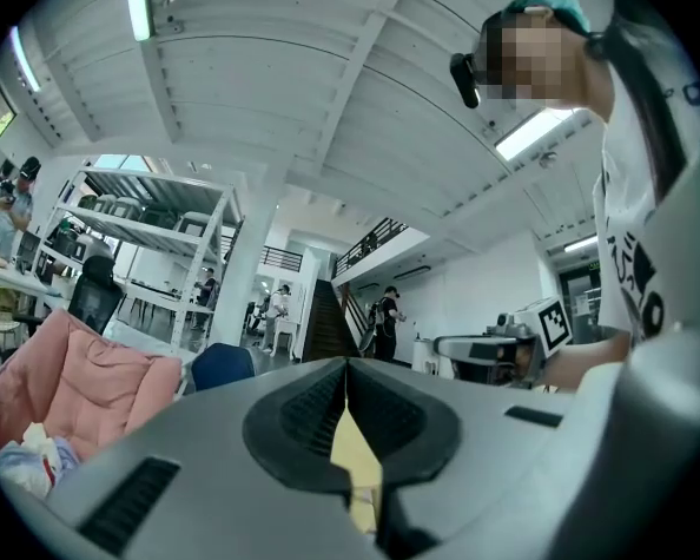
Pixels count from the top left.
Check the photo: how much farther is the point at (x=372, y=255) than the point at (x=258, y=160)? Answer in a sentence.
From the viewpoint, the point at (x=372, y=255) is farther than the point at (x=258, y=160) by approximately 9.3 feet.
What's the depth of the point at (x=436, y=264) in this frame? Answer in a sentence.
The range from the camera to the point at (x=436, y=264) is 13.1 feet.
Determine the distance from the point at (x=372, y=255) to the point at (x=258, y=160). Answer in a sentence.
The vector from the point at (x=372, y=255) to the point at (x=258, y=160) has a length of 10.9 feet.
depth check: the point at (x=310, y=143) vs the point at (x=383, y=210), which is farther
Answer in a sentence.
Of the point at (x=310, y=143) and the point at (x=383, y=210), the one sitting further away is the point at (x=383, y=210).
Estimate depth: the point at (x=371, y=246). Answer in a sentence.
The distance from the camera to the point at (x=371, y=246) comes out to 17.6 feet.
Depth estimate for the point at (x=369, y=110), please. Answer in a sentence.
The point at (x=369, y=110) sits 3.9 feet from the camera.
